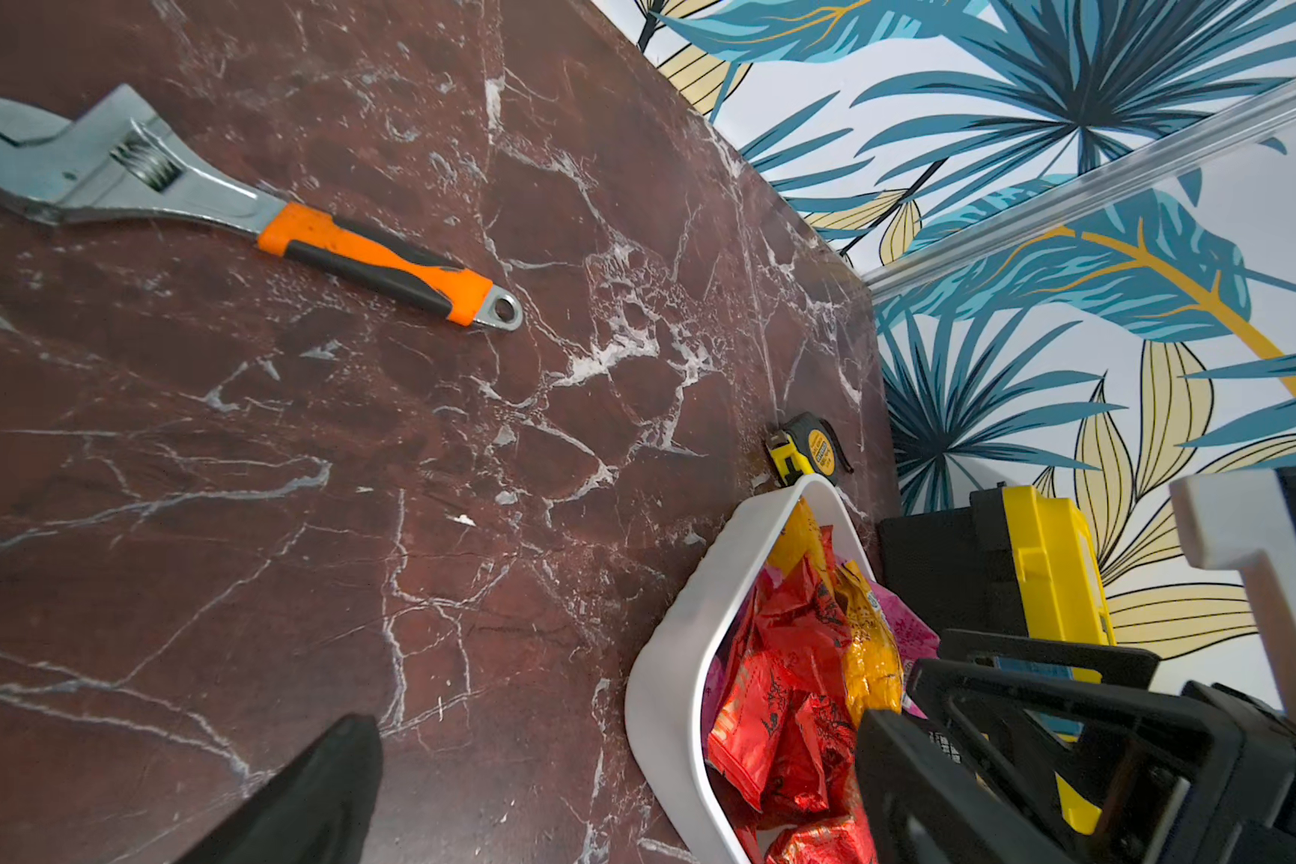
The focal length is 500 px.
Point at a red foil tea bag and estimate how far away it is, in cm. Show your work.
Position in the image: (746, 734)
Edge pixels: (731, 782), (770, 652)
Apparent span = sqrt((770 - 731)^2 + (782 - 652)^2) = 136 px
Physical span: about 6.8 cm
Distance = focal length * physical span / apparent span = 500 * 6.8 / 136 = 25.0 cm
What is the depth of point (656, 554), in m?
0.338
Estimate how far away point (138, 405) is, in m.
0.174
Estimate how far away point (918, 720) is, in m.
0.248
